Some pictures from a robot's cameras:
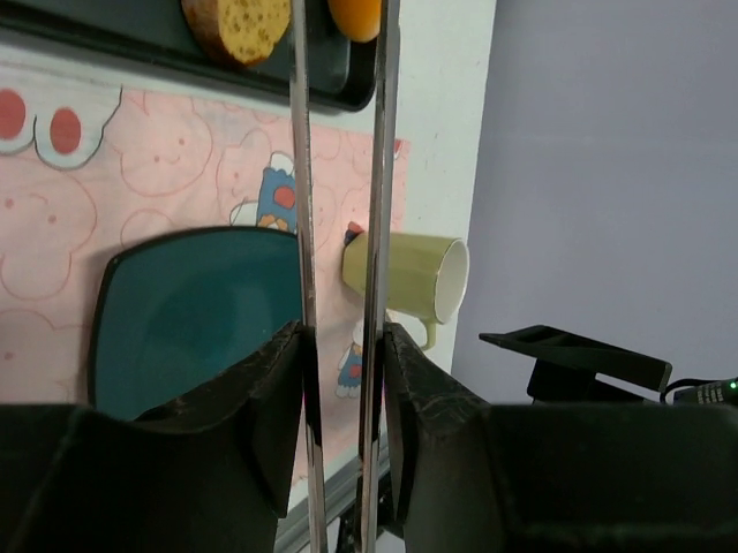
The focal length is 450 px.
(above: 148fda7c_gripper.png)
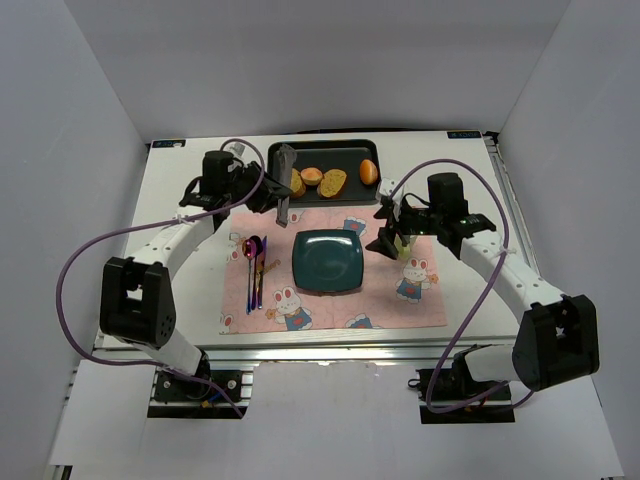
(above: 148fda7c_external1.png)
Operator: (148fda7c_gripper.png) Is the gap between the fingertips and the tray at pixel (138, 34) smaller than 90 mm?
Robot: No.
